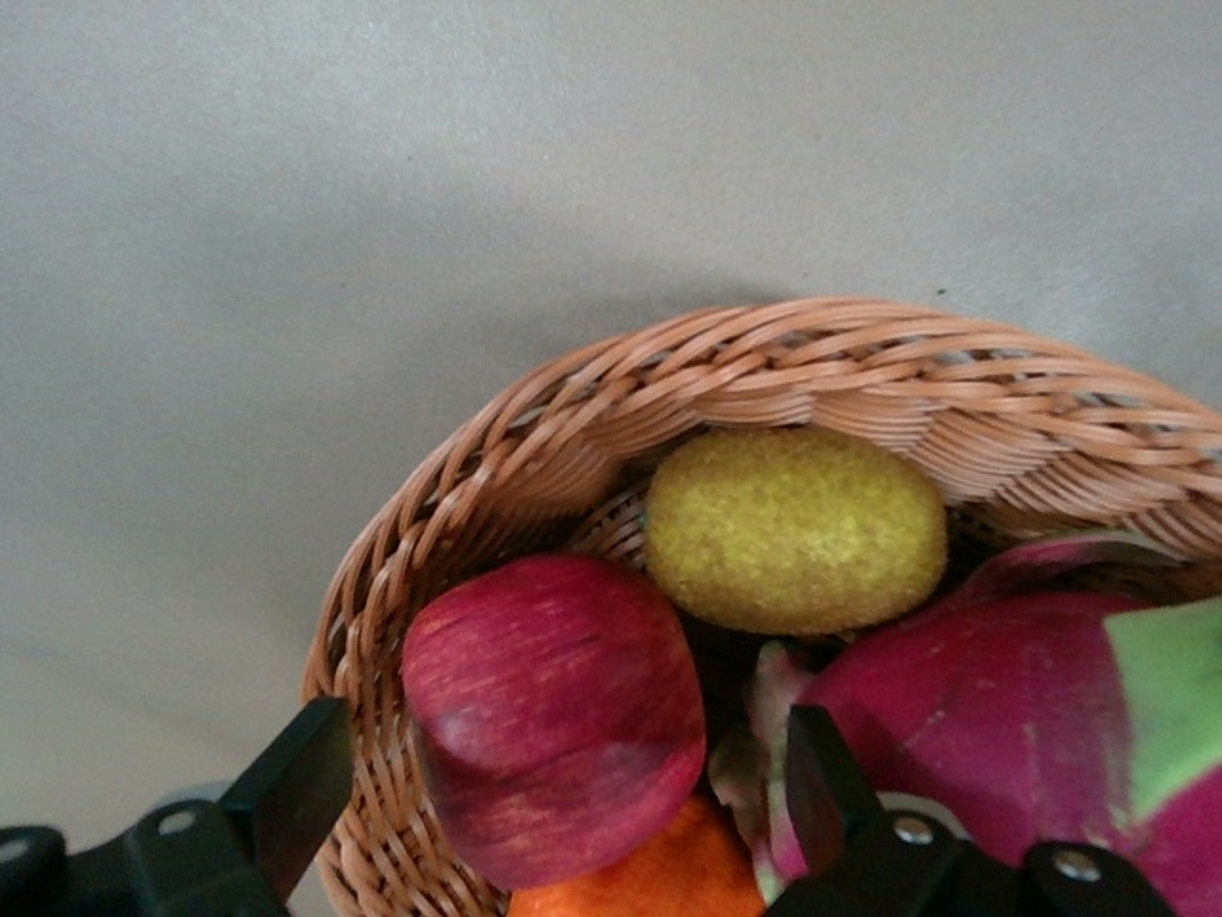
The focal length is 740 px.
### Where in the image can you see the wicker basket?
<575, 402>

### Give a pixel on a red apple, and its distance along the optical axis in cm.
<556, 717>, 14.6 centimetres

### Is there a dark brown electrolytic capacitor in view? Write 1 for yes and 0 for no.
0

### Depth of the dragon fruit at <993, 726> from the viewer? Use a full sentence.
Seen from the camera, the dragon fruit at <993, 726> lies at a depth of 12.6 centimetres.

